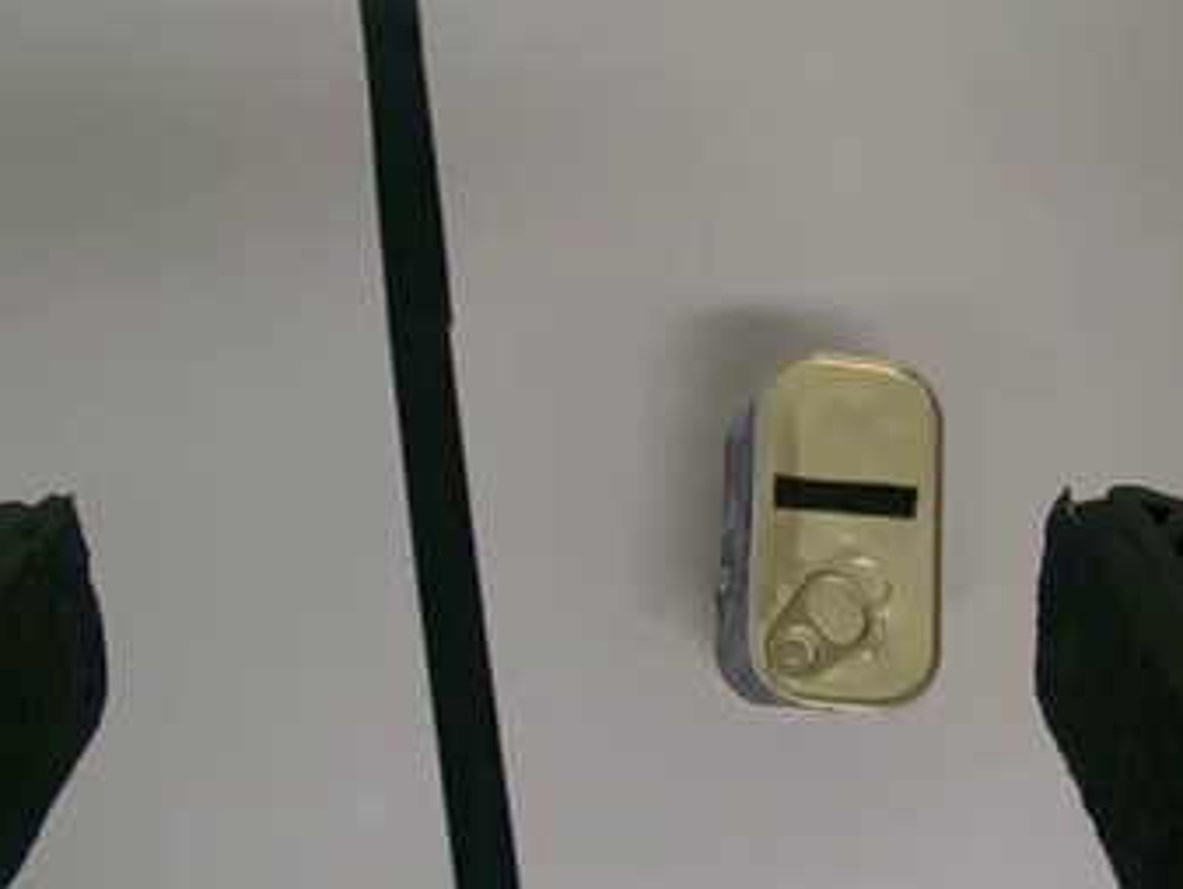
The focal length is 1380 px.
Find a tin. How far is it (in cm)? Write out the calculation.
Position in the image: (831, 523)
Endpoints: (827, 355), (827, 708)
Apparent size = 708 - 355 = 353 px
Real size ~ 10.1 cm
Distance from the camera = focal length * real size / apparent size = 1380 * 10.1 / 353 = 39.5 cm
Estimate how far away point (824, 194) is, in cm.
46.8
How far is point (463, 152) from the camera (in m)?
0.44
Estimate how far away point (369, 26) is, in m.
0.45
